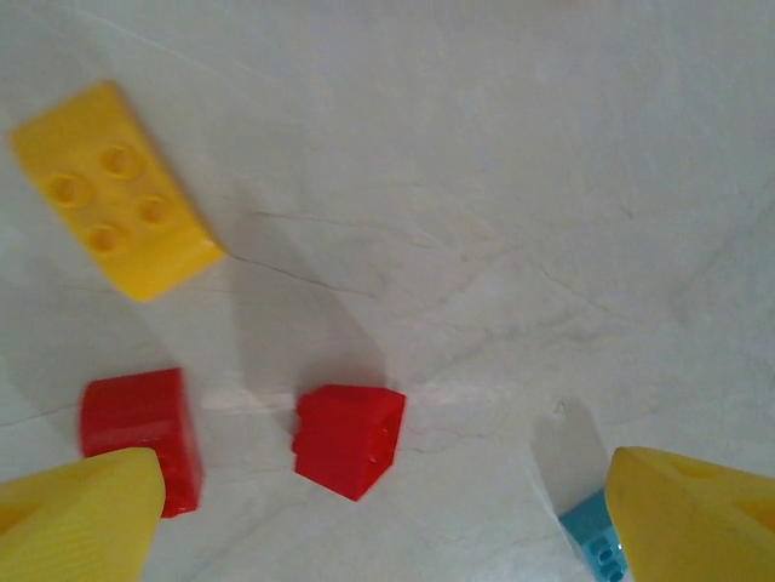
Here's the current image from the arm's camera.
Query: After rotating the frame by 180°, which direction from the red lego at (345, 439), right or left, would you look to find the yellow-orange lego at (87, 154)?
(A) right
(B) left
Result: (A)
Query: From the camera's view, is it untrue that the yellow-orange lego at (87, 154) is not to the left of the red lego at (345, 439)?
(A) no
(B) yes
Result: (B)
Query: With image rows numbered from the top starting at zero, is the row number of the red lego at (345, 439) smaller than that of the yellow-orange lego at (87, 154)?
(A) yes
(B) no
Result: (B)
